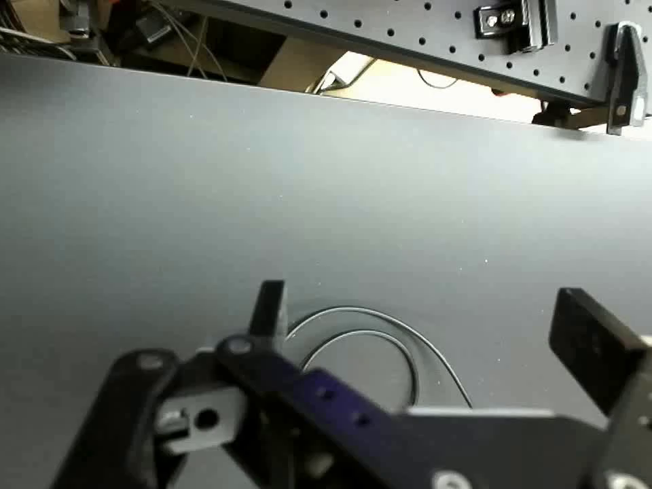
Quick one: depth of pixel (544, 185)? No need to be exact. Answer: around 510 millimeters
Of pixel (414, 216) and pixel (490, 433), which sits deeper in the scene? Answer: pixel (414, 216)
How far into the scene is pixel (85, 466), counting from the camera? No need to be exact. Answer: around 79 millimeters
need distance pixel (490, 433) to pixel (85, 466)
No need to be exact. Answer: around 69 millimeters
